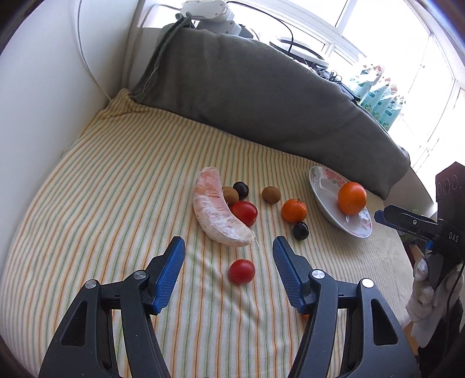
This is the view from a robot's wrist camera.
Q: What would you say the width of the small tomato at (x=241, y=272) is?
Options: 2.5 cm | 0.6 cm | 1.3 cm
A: 2.5 cm
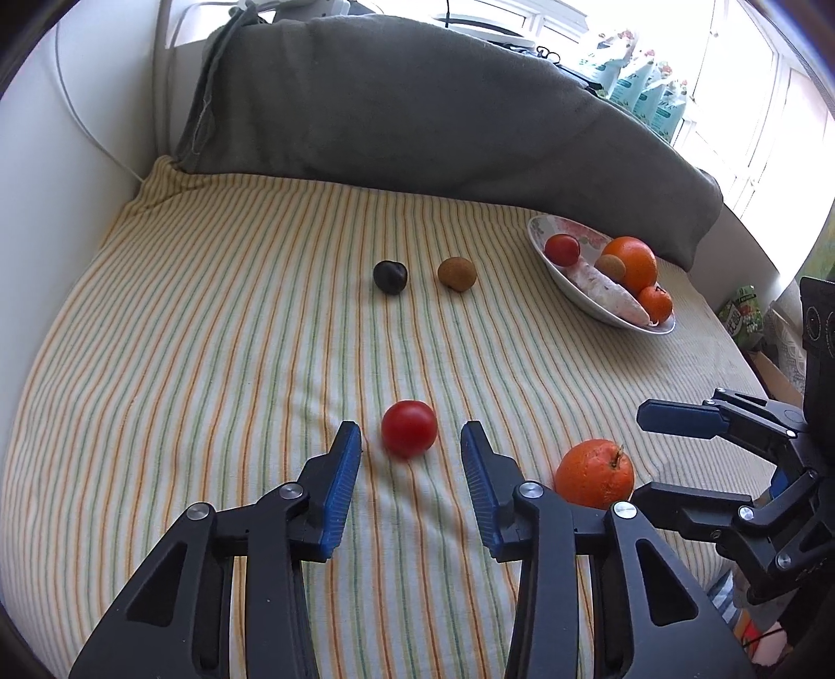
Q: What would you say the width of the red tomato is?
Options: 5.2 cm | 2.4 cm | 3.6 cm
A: 2.4 cm
